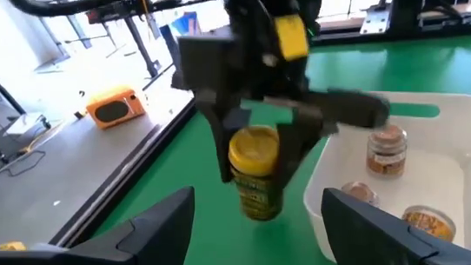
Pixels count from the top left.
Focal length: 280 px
Operator: After spinning the image a half circle, would the white rectangular plastic bin @ (443, 182) lie right or left of centre?
Robot: left
Operator: In the camera's view, should the gripper head left or right to get from the small spice jar @ (388, 141) to the yellow-lidded jar @ (254, 142)?
Robot: left
Operator: From the camera's viewpoint, would 'go left of the yellow-lidded jar @ (254, 142)' be a good hint for finding the small spice jar @ (388, 141)?
Robot: no
Operator: Turning the image 90 degrees clockwise, in which half would the white rectangular plastic bin @ (443, 182) land, bottom or top?
Robot: bottom
